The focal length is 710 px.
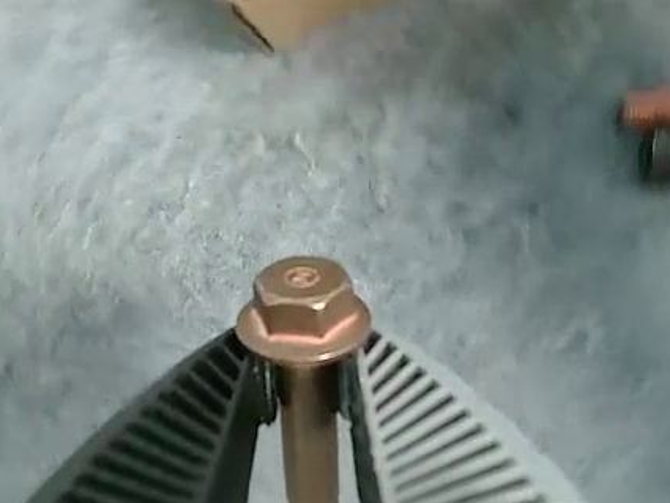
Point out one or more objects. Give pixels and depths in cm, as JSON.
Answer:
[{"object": "bolt", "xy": [303, 309], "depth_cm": 10.9}]

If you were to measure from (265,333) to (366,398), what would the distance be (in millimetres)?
21

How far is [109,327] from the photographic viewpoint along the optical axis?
25.7cm

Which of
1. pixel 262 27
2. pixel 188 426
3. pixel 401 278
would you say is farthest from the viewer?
pixel 401 278

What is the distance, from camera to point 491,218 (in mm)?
231

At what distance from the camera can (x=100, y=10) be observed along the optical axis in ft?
0.863

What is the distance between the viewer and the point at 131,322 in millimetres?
255

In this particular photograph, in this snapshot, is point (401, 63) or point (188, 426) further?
point (401, 63)

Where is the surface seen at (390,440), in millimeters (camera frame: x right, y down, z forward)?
(7, 25, 93)

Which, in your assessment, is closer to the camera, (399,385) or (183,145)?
(399,385)

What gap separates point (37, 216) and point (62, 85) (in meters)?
0.050

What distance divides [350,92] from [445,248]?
62mm

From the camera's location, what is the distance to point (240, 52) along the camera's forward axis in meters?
0.250

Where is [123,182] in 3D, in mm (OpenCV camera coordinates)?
(-77, -25, 258)

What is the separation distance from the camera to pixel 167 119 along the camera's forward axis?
25.6 cm

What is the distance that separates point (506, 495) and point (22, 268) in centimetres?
22.8

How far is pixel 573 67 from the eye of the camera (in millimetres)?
227

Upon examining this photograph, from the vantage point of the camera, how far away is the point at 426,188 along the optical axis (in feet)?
0.773
